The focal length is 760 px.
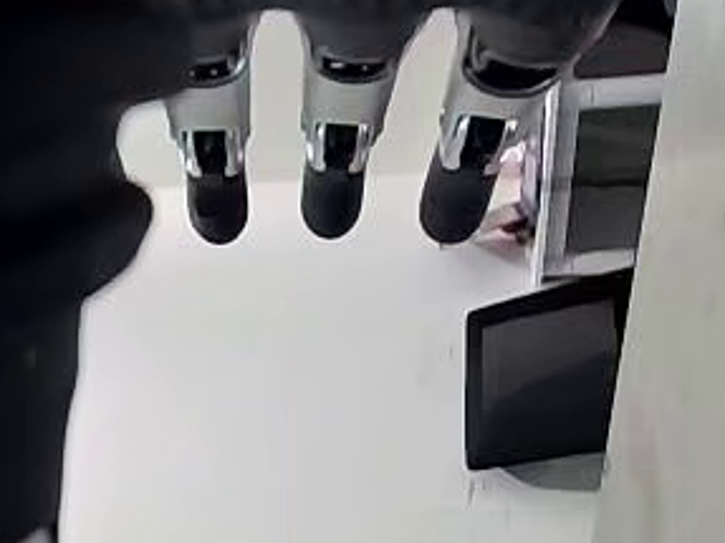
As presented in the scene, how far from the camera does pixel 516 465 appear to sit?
46.40 inches

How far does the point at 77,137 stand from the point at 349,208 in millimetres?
148

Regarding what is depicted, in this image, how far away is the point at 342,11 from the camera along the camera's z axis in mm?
85

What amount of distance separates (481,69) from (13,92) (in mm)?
94

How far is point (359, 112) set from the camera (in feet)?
0.552

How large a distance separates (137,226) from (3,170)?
0.047 feet

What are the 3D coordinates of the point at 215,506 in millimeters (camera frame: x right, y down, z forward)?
(-222, 362, 1133)

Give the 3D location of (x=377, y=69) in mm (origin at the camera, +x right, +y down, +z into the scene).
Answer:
(2, -35, 146)

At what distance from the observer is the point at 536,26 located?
0.101 meters

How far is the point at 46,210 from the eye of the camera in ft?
0.191

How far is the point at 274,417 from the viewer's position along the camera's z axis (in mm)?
1286

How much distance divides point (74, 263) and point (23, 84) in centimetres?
1.4

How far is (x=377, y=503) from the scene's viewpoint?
1.129 metres

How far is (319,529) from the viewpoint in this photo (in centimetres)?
109.5

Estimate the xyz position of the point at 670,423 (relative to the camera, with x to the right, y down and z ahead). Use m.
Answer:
(0.200, 0.103, 0.542)

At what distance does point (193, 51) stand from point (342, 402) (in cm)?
126.0

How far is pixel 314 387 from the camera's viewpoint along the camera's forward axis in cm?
134.1
